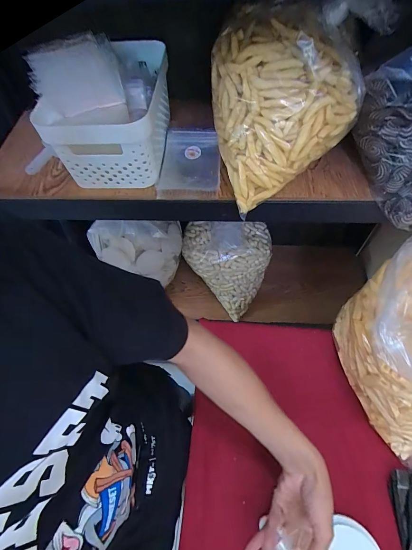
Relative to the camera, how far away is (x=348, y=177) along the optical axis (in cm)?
48.7

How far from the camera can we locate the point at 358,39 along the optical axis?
435 millimetres

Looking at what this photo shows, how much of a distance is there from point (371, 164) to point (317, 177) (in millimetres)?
86

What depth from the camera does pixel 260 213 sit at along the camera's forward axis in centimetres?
49.6

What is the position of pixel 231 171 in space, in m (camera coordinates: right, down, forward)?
(0.040, -0.162, 0.454)

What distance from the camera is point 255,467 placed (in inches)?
21.01

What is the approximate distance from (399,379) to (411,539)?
272mm

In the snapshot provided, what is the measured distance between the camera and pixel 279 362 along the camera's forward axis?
66.2cm

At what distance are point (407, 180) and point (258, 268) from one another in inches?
17.45

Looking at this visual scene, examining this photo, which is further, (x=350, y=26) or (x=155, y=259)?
(x=155, y=259)

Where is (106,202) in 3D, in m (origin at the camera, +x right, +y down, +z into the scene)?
(-0.172, -0.125, 0.499)

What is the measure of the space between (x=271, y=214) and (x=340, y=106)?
0.179m

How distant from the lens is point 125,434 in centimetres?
39.6

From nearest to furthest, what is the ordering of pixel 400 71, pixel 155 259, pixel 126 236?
pixel 400 71 → pixel 126 236 → pixel 155 259

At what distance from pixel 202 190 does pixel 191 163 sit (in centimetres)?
8.8

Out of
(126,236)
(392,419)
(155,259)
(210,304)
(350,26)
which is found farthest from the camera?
(210,304)

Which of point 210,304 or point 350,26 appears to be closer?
point 350,26

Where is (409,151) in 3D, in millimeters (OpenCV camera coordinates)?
(276, -167, 392)

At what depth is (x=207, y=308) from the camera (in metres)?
0.940

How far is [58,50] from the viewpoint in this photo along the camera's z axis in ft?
1.271

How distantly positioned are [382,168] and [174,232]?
523 millimetres

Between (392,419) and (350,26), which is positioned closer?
(350,26)

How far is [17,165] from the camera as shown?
0.510 metres
